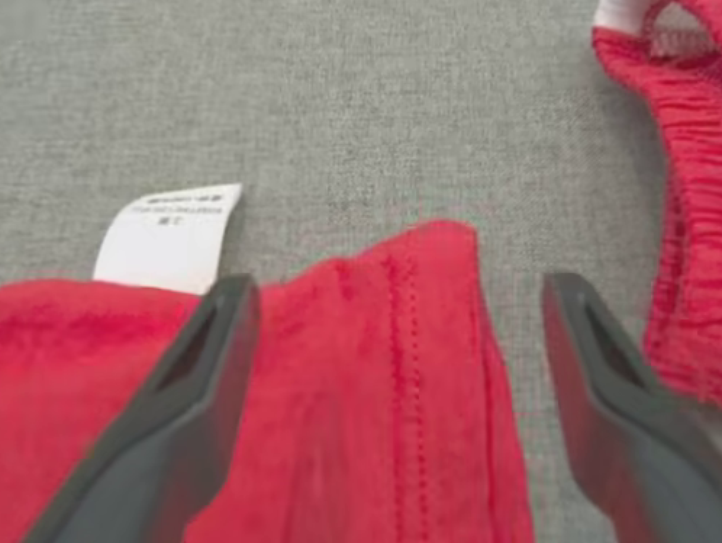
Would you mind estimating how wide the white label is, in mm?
Roughly 26 mm

